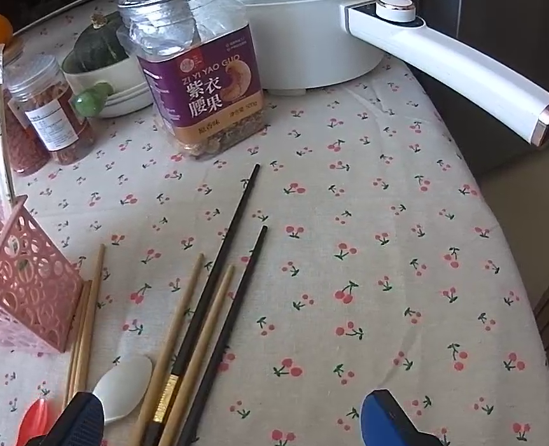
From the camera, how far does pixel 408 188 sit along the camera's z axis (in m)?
0.313

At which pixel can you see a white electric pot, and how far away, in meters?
[296, 11], 0.323 meters

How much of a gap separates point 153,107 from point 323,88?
0.638ft

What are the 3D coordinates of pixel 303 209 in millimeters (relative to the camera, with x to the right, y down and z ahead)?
(23, -11, 310)

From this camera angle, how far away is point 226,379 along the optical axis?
226 millimetres

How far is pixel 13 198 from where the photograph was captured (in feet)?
0.694

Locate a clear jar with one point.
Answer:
(196, 62)

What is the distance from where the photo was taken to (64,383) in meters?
0.232

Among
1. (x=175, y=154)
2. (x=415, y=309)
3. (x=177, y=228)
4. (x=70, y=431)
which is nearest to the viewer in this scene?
(x=70, y=431)

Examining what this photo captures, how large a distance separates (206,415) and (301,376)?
0.205 ft

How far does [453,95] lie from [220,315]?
46.9cm

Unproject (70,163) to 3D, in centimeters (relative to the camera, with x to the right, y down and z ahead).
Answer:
(-22.3, -7.4, 39.2)

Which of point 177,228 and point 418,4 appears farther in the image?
point 418,4

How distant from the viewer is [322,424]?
0.662 feet

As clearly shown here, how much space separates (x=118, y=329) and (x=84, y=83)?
0.278 m

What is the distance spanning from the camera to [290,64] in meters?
0.371

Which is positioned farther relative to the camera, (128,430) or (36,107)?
(36,107)

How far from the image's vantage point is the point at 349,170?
33.2 cm

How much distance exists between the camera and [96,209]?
34.0cm
